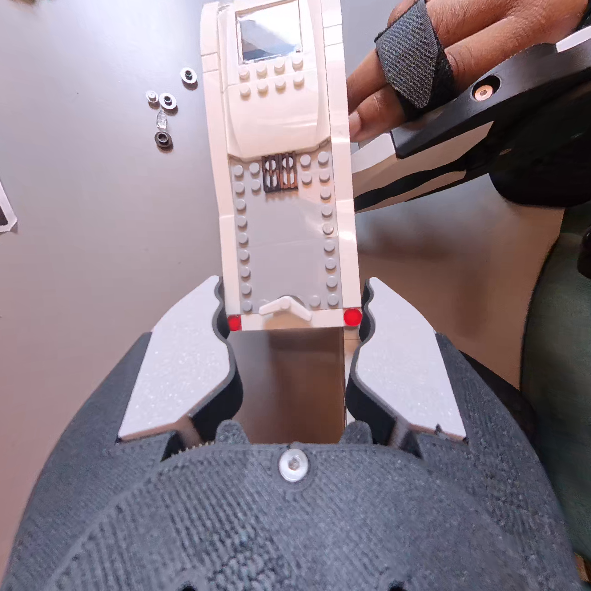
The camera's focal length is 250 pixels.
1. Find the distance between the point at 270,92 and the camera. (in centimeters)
about 11.0 centimeters
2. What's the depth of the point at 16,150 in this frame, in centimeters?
about 15.2 centimeters
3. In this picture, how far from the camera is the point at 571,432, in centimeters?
about 24.3 centimeters
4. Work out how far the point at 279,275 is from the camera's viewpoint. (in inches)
about 4.5 inches
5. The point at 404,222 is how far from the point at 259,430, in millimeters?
about 227 millimeters
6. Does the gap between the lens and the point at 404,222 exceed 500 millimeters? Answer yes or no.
no
